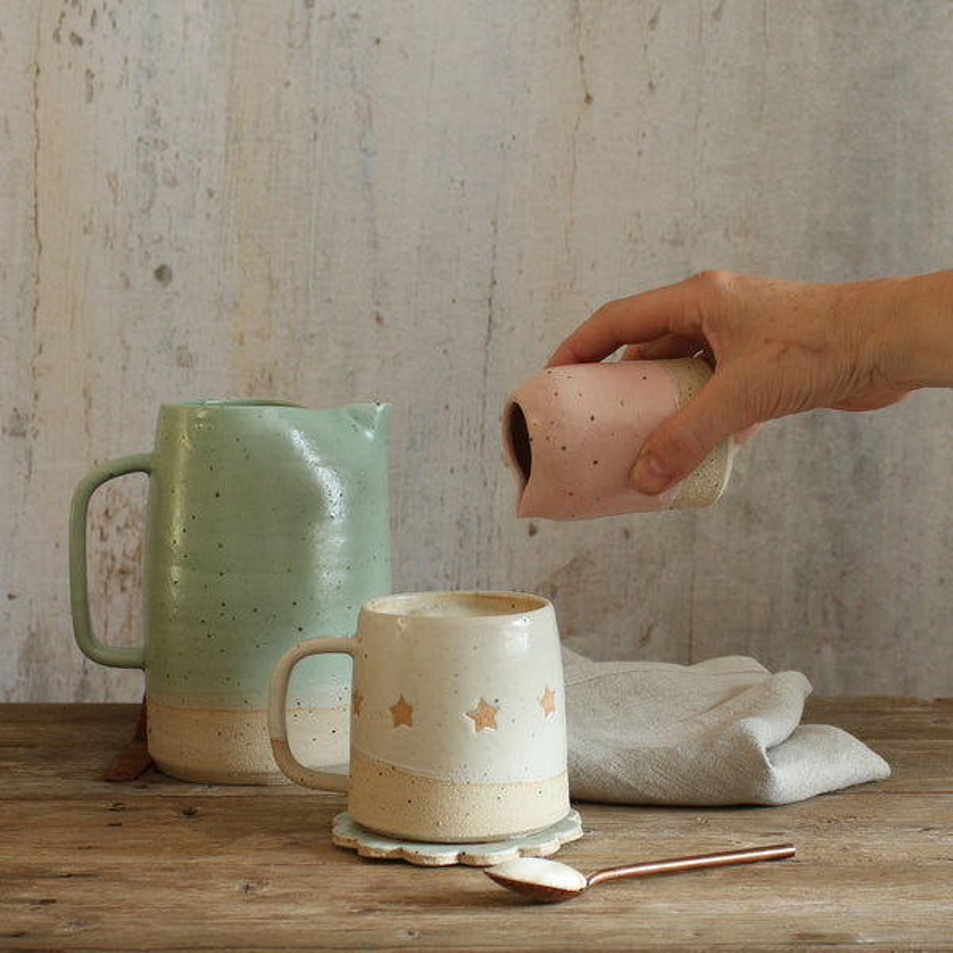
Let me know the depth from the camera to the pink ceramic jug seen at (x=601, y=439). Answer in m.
~0.83 m.
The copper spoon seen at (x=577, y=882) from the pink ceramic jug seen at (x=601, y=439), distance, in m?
~0.20 m.
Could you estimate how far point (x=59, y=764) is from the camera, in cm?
~92 cm.
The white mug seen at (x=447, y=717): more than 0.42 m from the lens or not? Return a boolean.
True
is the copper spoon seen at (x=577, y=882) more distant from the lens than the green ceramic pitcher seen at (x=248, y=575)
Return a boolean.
False
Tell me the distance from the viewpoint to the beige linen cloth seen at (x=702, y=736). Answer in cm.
~87 cm.
